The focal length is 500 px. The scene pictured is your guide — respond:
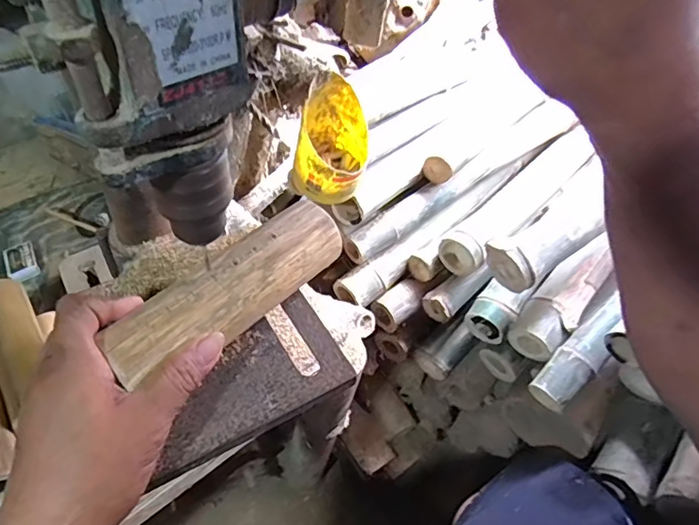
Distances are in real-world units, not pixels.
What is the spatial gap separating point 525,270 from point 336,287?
27.4cm

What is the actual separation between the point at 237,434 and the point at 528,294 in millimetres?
542

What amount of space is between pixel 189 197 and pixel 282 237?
0.337 ft

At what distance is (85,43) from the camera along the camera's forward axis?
156 mm

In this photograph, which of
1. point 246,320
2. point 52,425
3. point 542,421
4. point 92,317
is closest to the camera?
point 52,425

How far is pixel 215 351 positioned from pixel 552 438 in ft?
2.092

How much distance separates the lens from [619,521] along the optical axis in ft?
2.054

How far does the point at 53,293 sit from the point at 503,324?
0.615 metres

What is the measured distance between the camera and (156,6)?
0.162m

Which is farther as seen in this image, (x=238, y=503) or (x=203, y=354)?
(x=238, y=503)

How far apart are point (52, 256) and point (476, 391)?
2.171 feet

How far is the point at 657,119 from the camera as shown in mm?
187

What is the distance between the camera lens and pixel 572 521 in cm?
59.5

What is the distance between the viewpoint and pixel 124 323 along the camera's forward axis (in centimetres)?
28.0

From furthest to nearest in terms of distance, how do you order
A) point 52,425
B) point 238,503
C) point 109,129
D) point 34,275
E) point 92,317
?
point 238,503 → point 34,275 → point 92,317 → point 52,425 → point 109,129

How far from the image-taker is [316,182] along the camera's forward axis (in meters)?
0.622

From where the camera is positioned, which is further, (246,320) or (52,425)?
(246,320)

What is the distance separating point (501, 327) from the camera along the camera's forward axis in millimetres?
735

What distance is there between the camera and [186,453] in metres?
0.291

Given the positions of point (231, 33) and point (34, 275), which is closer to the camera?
point (231, 33)

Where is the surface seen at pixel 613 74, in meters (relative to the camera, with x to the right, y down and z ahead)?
(0.088, -0.064, 0.175)

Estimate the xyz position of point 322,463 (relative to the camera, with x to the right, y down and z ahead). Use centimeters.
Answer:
(-5.0, 34.5, 89.5)

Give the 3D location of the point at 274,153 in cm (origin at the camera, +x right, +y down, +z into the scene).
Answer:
(-15.0, -21.6, 97.2)
